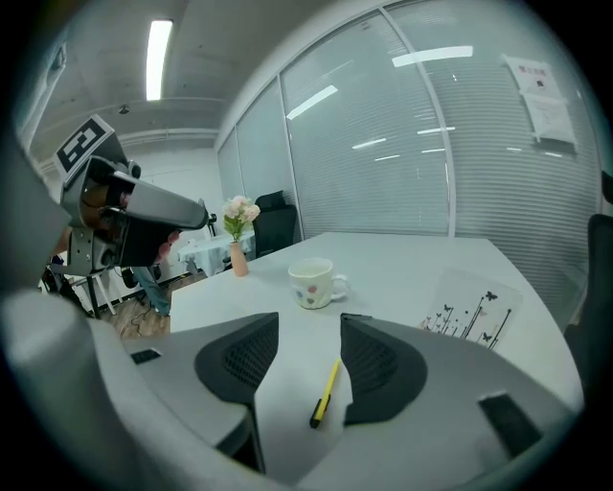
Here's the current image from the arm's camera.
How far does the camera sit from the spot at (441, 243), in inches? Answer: 20.3 inches or so.
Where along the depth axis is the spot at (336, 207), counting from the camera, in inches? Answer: That's 39.8 inches.
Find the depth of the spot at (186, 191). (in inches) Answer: 92.9 inches.
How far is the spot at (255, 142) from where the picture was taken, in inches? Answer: Maybe 58.6 inches.
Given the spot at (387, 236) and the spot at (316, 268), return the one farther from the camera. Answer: The spot at (387, 236) is further away.
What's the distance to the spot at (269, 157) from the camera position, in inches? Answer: Somewhere near 54.2 inches.
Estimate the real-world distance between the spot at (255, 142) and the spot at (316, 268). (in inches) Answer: Approximately 72.0 inches.
